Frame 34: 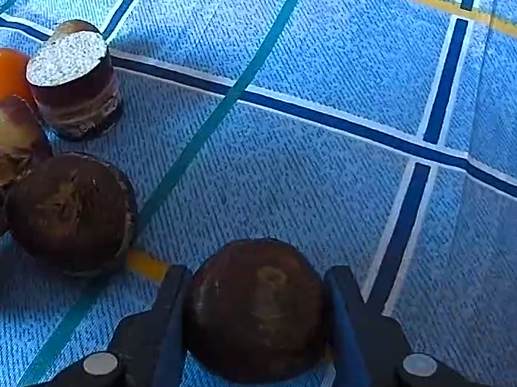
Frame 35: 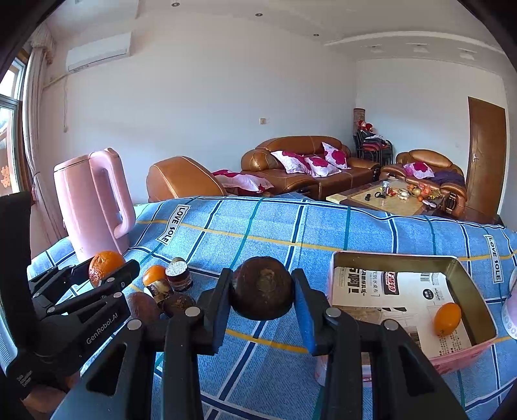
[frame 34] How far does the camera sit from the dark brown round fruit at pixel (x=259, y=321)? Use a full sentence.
The range from the camera to the dark brown round fruit at pixel (x=259, y=321) is 9.8cm.
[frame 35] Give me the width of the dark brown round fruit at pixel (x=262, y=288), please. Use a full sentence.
To fit around the dark brown round fruit at pixel (x=262, y=288), the fingers should spread 3.2cm.
